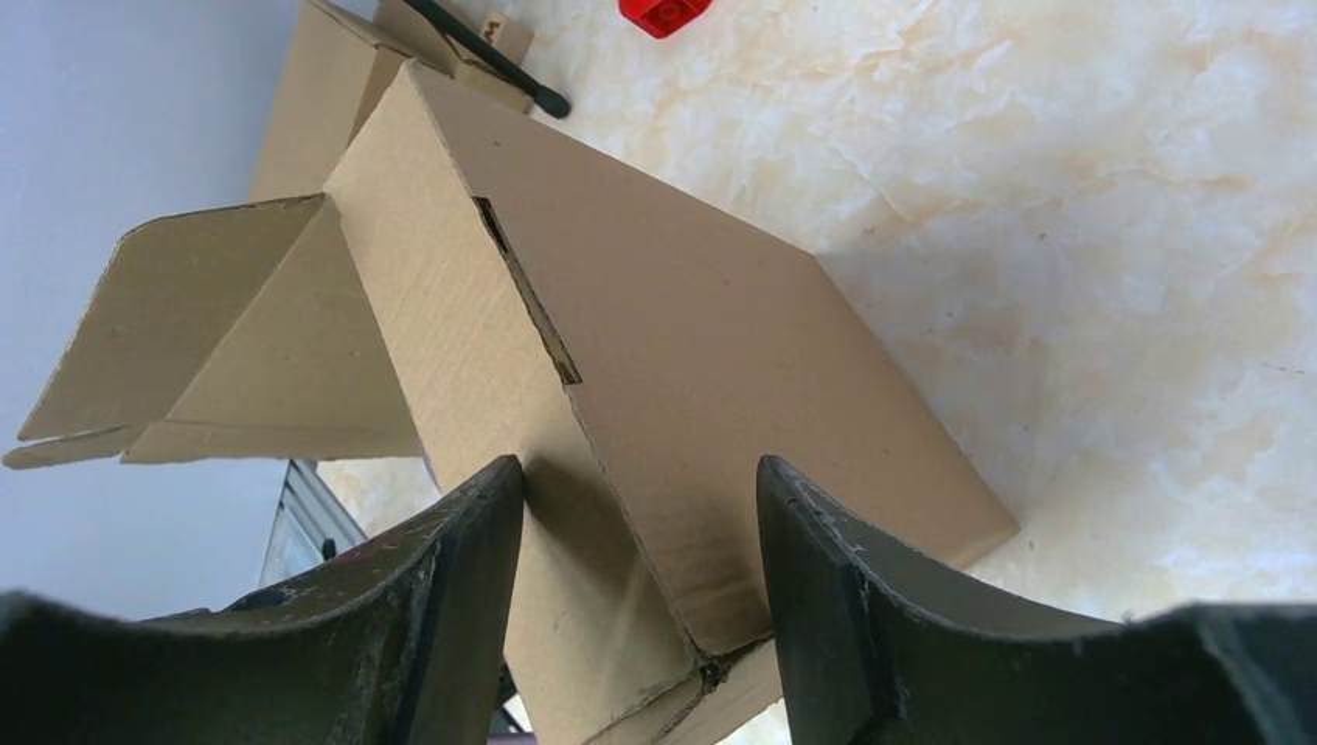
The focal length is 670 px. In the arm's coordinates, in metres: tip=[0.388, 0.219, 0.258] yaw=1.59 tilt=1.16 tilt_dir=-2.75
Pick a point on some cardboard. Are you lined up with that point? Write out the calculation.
Cardboard: at (524, 306)
Going straight down, the gripper lands at: (641, 469)
Error right in the picture ≈ -0.018 m
Error up in the picture ≈ 0.035 m
Picture right, in the arm's axes = (cos(yaw), sin(yaw)) = (cos(1.59), sin(1.59)) = (-0.019, 1.000)
Picture up, in the arm's axes = (-sin(yaw), cos(yaw)) = (-1.000, -0.019)
Move = error right × picture right + error up × picture up = -0.018 × (-0.019, 1.000) + 0.035 × (-1.000, -0.019) = (-0.035, -0.019) m
New position = tip + move = (0.388, 0.219) + (-0.035, -0.019) = (0.353, 0.200) m
Length of the move = √((-0.035)² + (-0.019)²) = 0.040 m
Lined up (within 0.02 m)? 0.040 ≥ 0.02, so no
